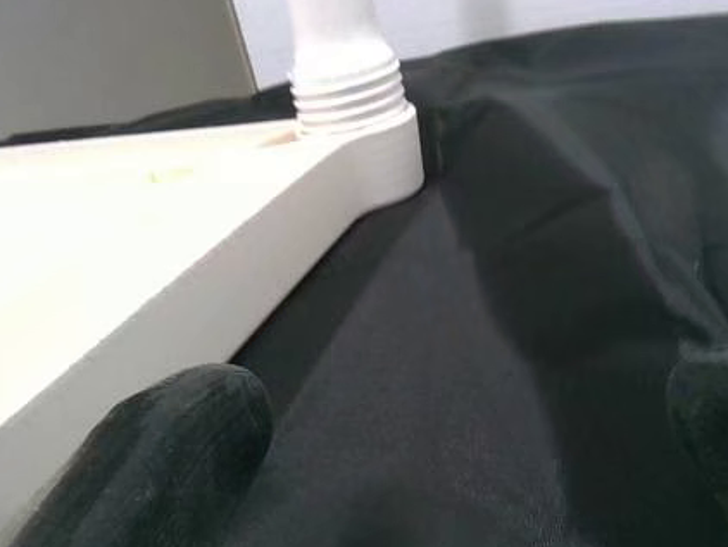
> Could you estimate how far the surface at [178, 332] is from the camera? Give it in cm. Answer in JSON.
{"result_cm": 18}
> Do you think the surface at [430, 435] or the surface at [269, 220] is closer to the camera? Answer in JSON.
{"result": "surface at [430, 435]"}
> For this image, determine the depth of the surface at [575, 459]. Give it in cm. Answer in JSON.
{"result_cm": 14}
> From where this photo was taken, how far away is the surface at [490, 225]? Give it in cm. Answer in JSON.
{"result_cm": 25}
